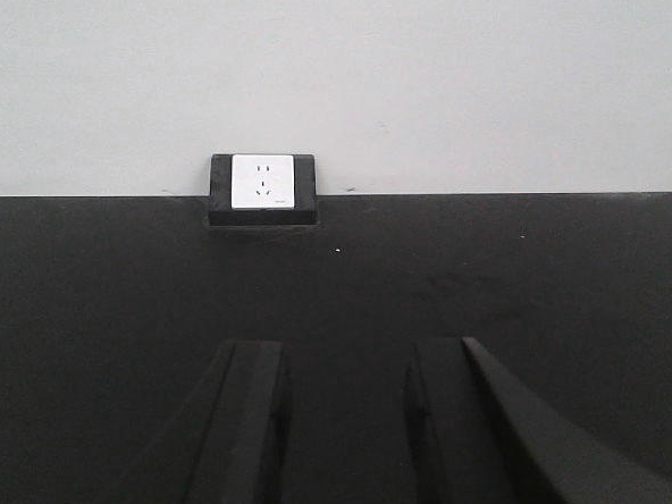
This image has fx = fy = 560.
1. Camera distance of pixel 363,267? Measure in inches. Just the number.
28.1
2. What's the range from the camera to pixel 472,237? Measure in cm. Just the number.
78.2
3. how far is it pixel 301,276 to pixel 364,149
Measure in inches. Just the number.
10.0
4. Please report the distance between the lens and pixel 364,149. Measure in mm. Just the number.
844
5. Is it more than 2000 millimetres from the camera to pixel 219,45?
No
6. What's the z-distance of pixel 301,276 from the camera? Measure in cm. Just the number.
69.4
